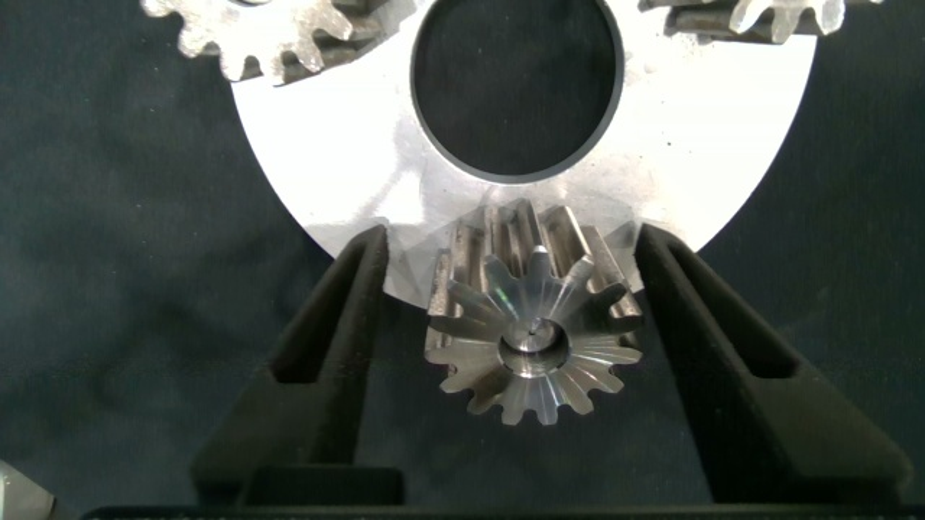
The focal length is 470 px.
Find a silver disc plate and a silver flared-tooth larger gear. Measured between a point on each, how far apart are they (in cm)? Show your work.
Silver disc plate: at (672, 163), depth ≈ 11.9 cm
Silver flared-tooth larger gear: at (535, 311), depth ≈ 10.1 cm
Difference in the image plane ≈ 5.2 cm
Depth difference = 11.9 − 10.1 = 1.8 cm
Total distance = √(difference in the image plane² + depth difference²) = √(5.2² + 1.8²) = 5.5 cm
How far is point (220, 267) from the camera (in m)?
0.149
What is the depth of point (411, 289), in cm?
13.8
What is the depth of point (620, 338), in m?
0.106
